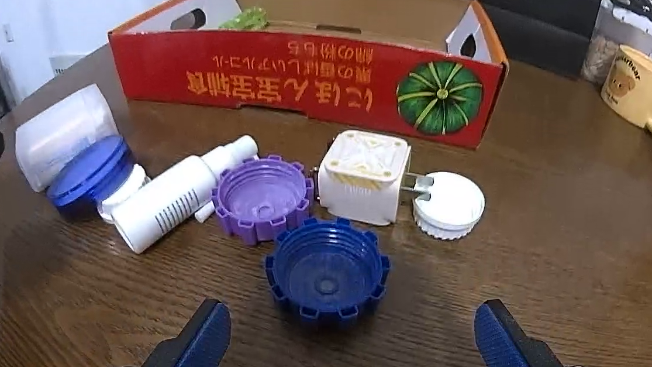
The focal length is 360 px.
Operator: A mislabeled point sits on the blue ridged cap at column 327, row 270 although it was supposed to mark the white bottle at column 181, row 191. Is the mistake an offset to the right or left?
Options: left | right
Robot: right
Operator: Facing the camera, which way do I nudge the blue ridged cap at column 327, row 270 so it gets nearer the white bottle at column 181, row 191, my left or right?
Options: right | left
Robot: right
